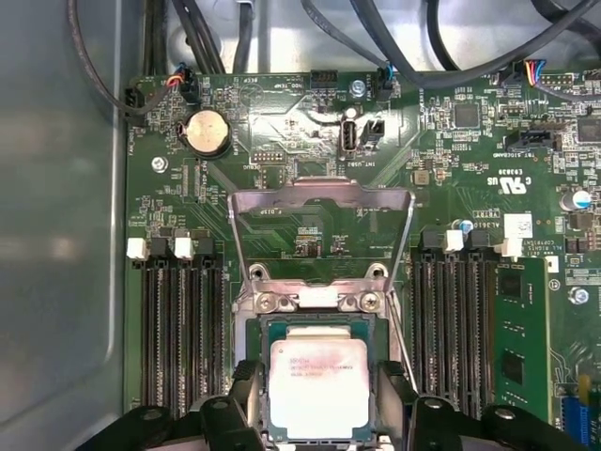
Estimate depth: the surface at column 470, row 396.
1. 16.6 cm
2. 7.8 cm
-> 1.
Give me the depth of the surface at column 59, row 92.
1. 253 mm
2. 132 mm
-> 2.
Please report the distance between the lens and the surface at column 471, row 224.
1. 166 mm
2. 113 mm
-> 1.
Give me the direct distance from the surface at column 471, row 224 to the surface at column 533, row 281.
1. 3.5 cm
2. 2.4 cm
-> 1.
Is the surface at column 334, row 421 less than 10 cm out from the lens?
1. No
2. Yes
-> 1.
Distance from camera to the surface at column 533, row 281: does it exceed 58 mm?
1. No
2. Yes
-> 2.
